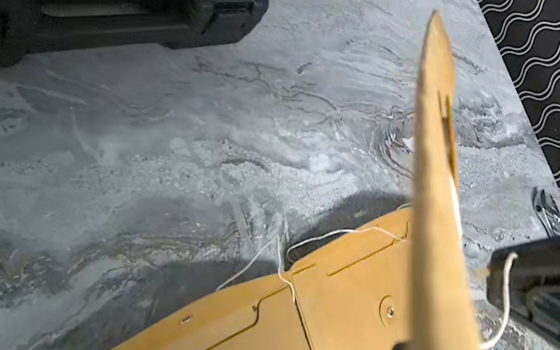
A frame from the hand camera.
depth reading for the spot at column 236, row 270 - 39 cm
camera distance difference the spot at column 343, row 205 vs the spot at column 151, row 316 - 10 cm
camera depth of the spot at column 244, row 122 - 43 cm
